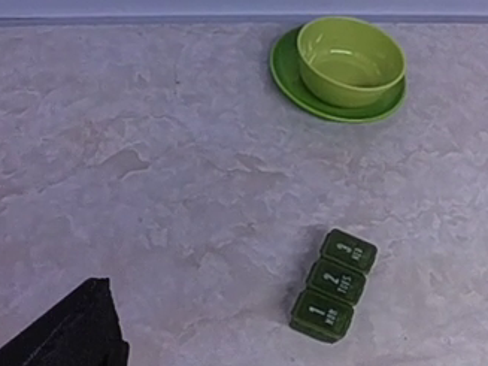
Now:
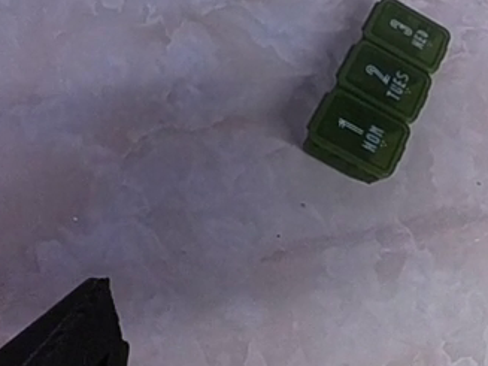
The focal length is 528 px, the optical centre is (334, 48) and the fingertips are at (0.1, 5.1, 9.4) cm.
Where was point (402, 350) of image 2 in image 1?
out of view
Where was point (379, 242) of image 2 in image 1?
out of view
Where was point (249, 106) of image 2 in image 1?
[254, 303]
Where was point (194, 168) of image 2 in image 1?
[224, 341]
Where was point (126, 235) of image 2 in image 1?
out of view
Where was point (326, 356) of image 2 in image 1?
out of view
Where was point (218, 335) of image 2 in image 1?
out of view
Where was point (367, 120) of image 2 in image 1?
[327, 306]
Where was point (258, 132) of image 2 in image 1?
[261, 318]
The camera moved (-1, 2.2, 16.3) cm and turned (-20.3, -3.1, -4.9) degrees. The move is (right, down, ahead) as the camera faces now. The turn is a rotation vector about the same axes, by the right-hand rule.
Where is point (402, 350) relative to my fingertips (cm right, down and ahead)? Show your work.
In image 1: out of view, so can't triangulate
Depth by eye: about 20.4 cm
Right of the camera: about 3.0 cm
Down from the camera: about 13.2 cm
Offset = (right, down, depth) - fingertips = (3.0, 13.2, 20.4) - (0.1, 5.1, 9.4) = (2.9, 8.1, 11.0) cm
Between the fingers? no
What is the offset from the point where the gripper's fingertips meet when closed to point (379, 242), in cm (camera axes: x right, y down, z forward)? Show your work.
In image 1: out of view, so can't triangulate
Depth by eye: about 22.6 cm
Right of the camera: about 2.0 cm
Down from the camera: about 8.7 cm
Offset = (right, down, depth) - fingertips = (2.0, 8.7, 22.6) - (0.1, 5.1, 9.4) = (1.9, 3.6, 13.2) cm
Between the fingers? no
